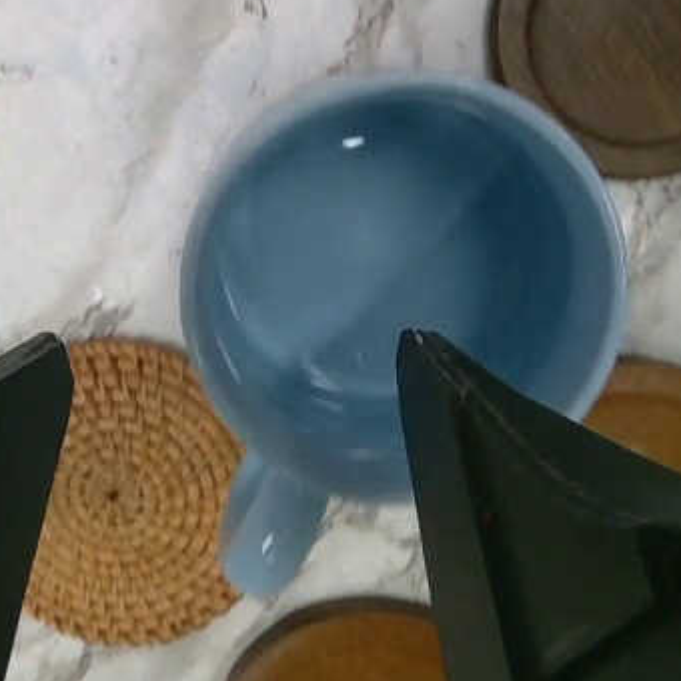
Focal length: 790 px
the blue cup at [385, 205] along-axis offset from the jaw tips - 81 millimeters.
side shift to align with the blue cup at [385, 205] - 43 millimeters to the right.
